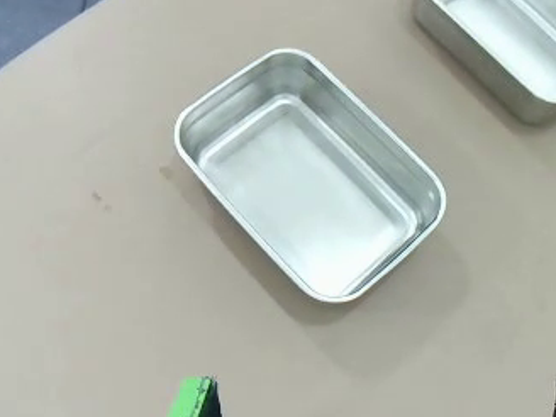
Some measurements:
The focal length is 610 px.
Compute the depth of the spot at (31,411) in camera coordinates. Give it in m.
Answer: 0.418
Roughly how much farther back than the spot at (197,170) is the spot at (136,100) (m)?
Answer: 0.072
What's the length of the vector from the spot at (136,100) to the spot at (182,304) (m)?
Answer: 0.179
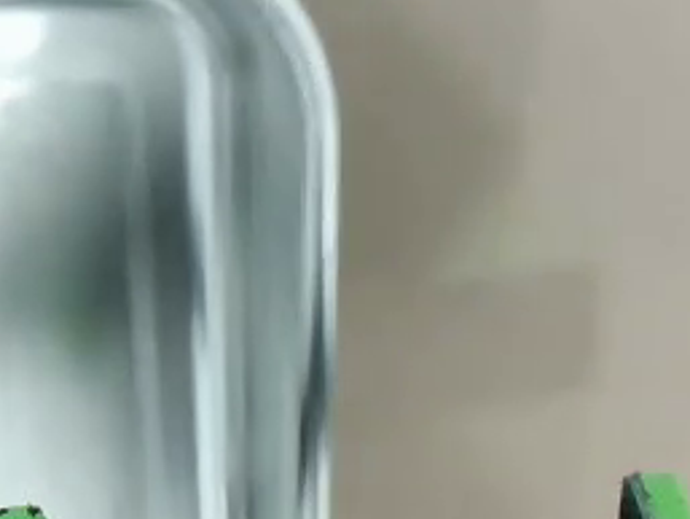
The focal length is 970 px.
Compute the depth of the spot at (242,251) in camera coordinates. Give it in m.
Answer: 0.179
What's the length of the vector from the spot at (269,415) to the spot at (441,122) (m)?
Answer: 0.063
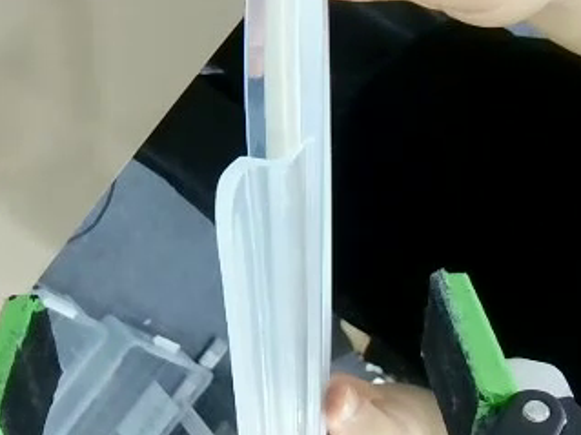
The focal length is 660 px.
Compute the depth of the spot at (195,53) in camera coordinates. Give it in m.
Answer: 0.558
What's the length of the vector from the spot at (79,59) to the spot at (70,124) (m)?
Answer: 0.055
